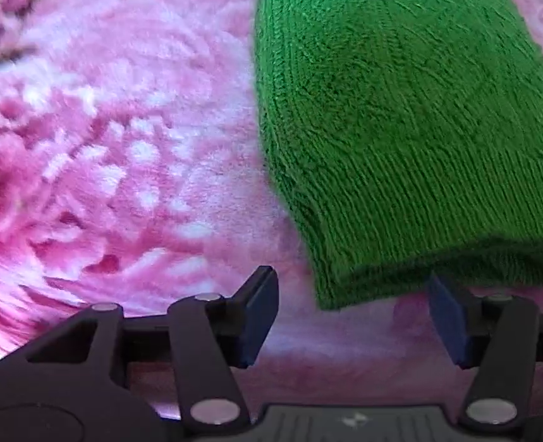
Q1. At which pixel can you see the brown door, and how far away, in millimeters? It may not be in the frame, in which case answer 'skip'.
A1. skip

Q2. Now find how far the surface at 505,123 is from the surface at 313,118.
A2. 106mm

